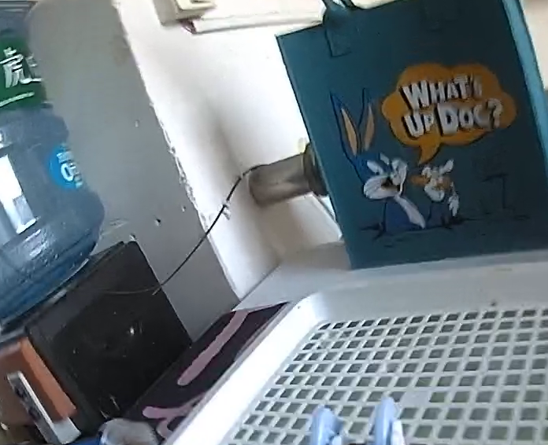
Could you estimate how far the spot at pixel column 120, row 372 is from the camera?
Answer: 22.3 inches
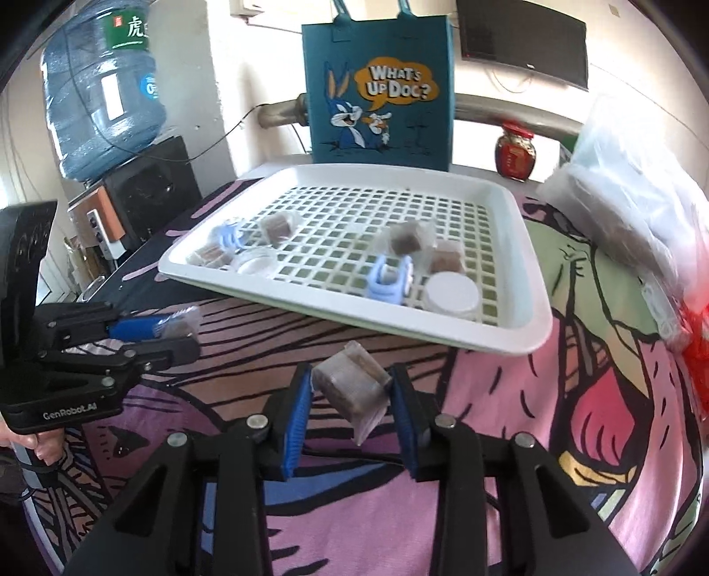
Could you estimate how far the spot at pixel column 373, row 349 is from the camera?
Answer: 6.6 inches
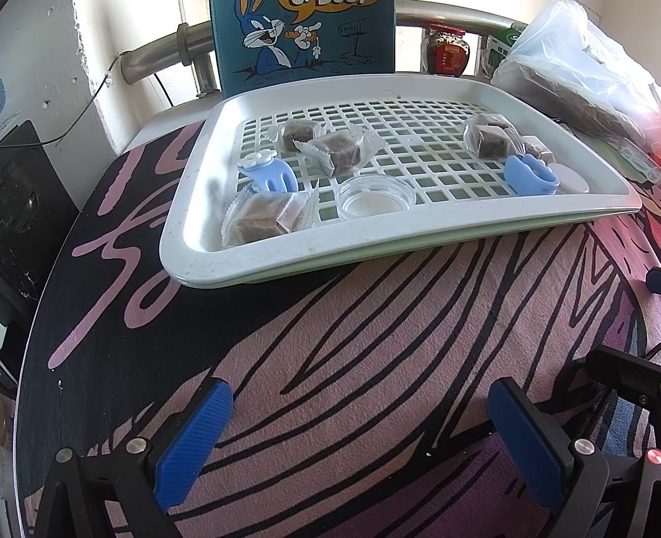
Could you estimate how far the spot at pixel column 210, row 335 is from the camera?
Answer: 5.1 inches
